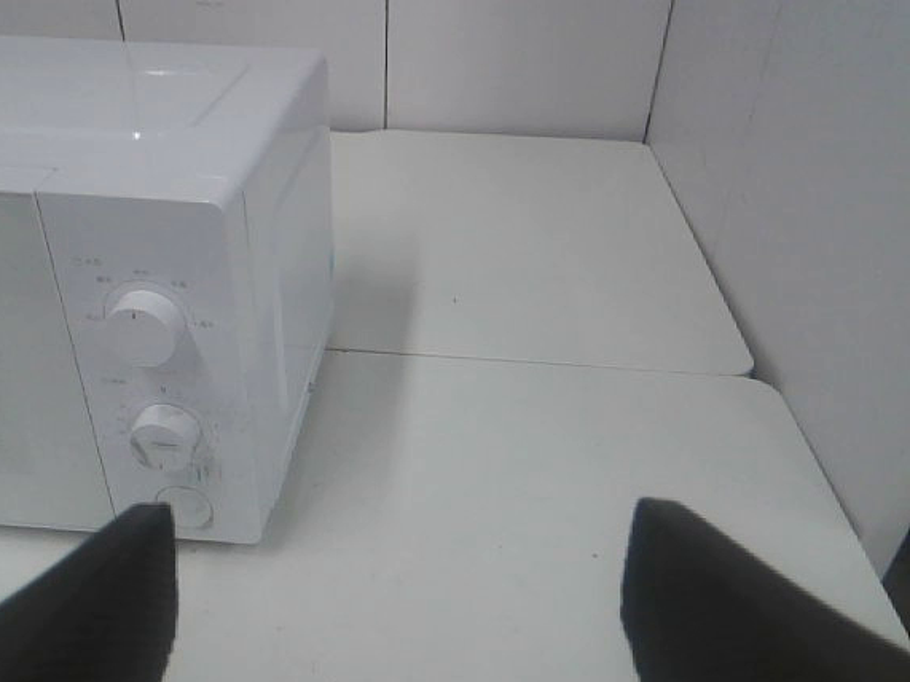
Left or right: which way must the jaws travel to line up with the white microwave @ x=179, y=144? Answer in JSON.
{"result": "left"}
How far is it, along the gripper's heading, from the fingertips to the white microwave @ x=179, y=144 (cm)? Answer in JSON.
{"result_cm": 35.0}
